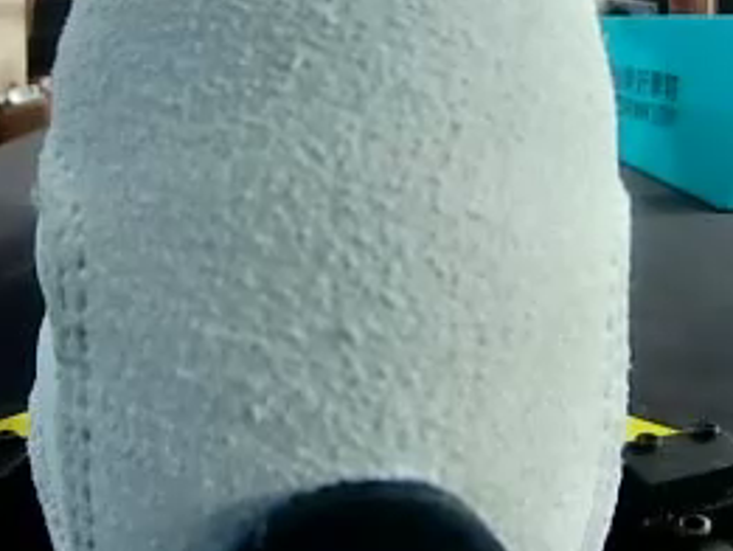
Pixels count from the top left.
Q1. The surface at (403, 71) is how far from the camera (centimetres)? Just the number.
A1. 4.9

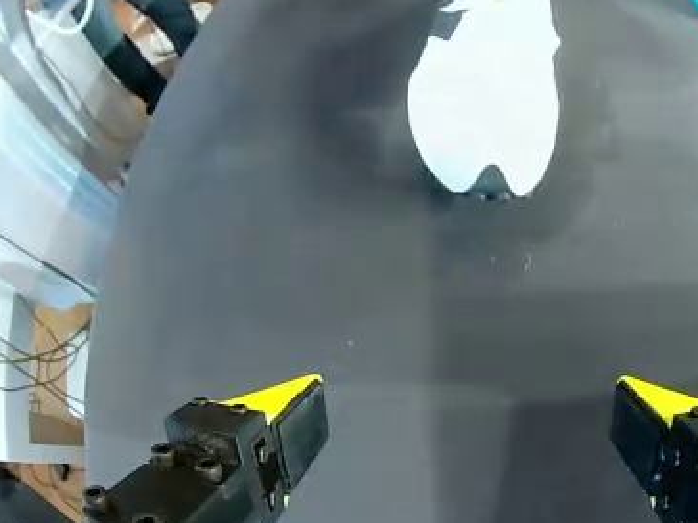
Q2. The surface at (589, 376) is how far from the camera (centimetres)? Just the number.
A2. 21.0

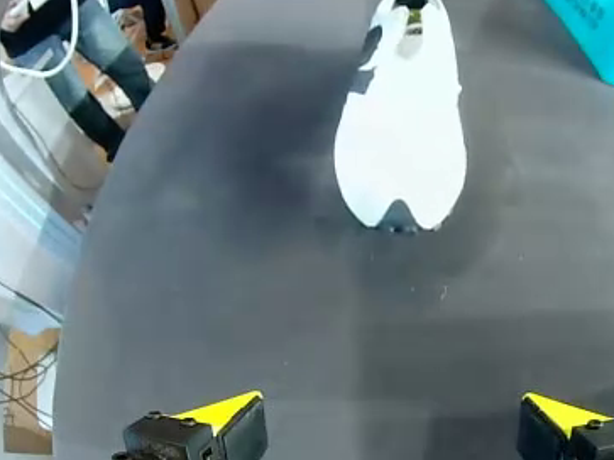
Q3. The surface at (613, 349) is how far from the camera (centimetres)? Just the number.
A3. 19.3

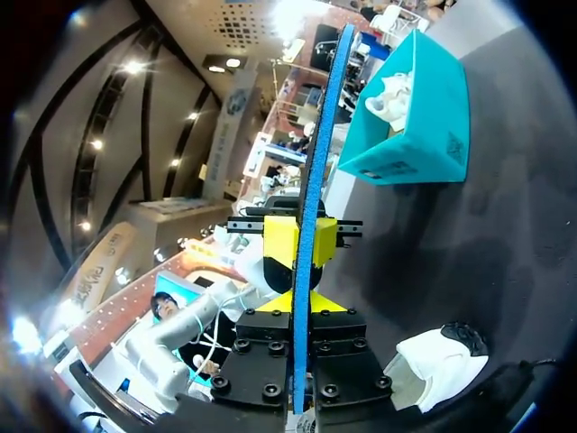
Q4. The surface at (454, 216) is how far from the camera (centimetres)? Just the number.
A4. 22.9

